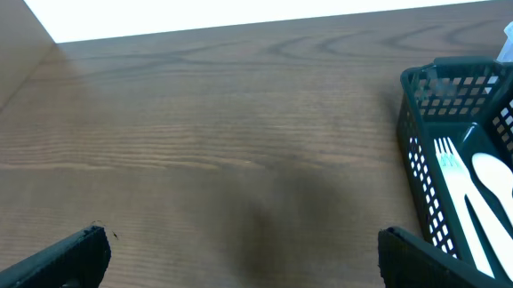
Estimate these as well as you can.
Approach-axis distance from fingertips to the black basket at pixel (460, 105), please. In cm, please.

26.3 cm

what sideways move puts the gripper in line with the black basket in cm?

Right by 27.2 cm

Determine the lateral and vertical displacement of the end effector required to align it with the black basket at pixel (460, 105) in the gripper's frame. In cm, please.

Right by 27.2 cm; down by 4.4 cm

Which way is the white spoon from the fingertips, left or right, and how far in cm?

Right by 28.6 cm

